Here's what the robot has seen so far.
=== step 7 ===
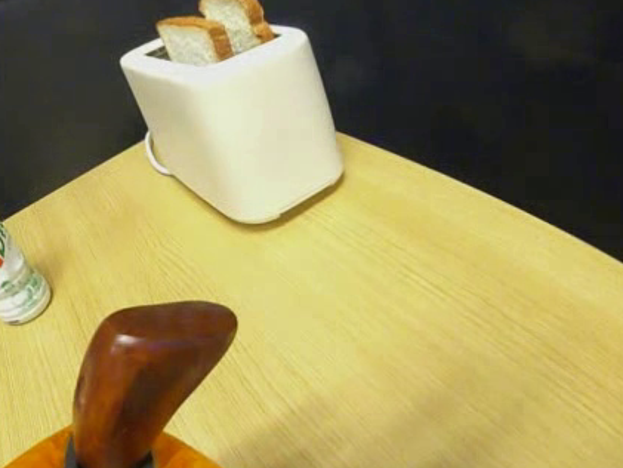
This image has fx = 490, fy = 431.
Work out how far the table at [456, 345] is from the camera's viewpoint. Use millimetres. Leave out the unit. 298
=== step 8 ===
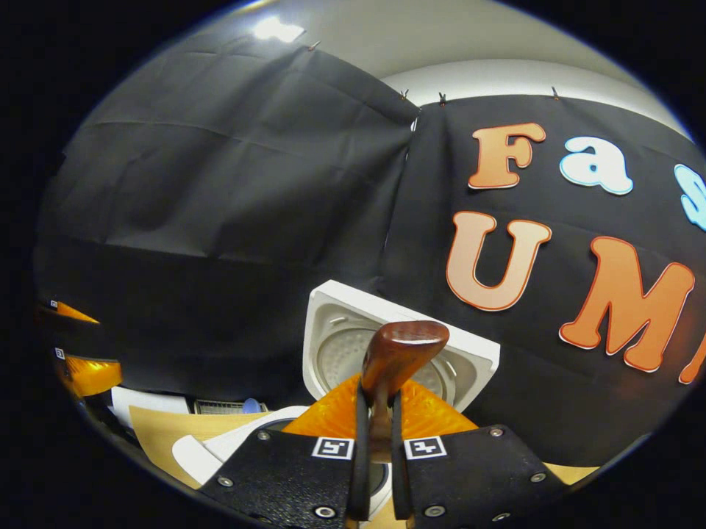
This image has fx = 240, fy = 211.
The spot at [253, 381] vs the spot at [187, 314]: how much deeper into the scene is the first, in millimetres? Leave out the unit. 259
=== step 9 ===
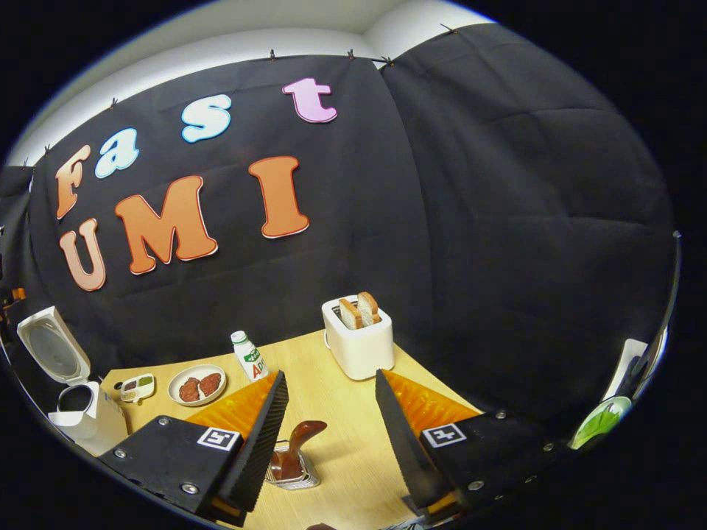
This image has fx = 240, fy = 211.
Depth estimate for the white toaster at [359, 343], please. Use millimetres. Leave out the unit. 462
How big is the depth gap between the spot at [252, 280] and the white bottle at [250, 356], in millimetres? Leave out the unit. 277
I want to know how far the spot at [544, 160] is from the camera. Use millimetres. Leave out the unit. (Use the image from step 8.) 444
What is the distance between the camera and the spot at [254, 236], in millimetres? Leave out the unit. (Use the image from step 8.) 785
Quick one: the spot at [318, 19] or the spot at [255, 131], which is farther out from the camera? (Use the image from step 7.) spot at [318, 19]
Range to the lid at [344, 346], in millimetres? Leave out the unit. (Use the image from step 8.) 291
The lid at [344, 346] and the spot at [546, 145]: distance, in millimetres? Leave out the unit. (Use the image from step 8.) 804
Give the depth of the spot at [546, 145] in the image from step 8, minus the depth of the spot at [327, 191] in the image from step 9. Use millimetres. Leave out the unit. -337
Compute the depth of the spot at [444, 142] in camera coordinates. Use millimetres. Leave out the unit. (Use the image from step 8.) 732
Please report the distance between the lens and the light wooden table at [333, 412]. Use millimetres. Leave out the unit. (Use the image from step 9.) 407
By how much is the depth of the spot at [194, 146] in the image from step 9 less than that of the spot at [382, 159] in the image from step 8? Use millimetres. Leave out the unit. 366
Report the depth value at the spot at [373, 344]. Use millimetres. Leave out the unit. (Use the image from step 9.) 474
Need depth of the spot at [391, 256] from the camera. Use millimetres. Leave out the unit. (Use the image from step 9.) 908
